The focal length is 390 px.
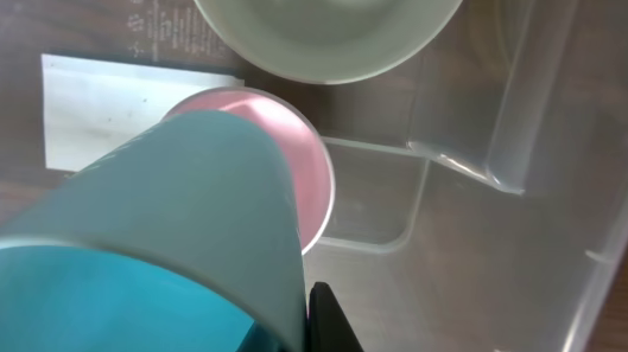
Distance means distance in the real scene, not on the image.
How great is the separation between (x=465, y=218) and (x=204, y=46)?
197 millimetres

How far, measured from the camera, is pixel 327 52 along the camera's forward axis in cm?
19.3

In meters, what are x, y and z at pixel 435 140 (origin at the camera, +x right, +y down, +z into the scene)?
(0.075, -0.022, 0.242)

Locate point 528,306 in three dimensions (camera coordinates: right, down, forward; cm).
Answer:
(15.0, 9.1, 27.4)

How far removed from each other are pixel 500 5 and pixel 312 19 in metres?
0.108

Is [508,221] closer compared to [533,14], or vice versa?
[533,14]

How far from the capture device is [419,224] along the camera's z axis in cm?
25.7

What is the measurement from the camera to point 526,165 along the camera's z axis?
247 mm

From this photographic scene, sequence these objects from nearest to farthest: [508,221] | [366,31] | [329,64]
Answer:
1. [329,64]
2. [366,31]
3. [508,221]

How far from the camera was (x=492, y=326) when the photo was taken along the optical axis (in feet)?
0.914

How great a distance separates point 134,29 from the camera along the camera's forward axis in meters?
0.221

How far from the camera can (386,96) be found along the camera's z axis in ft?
0.767

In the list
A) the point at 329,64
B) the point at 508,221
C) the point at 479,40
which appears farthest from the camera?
the point at 508,221

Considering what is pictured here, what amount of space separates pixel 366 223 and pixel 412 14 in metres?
0.131

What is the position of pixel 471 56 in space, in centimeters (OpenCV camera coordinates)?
(9.2, -7.0, 22.8)

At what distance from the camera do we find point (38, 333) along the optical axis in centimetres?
9.8

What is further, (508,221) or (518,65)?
(508,221)

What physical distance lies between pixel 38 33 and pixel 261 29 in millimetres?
142

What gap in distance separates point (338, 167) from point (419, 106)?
6.2 cm

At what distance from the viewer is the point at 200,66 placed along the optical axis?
8.94 inches

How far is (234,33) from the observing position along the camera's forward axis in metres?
0.161

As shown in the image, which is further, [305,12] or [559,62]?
[559,62]

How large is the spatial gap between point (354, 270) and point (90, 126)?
0.644 feet
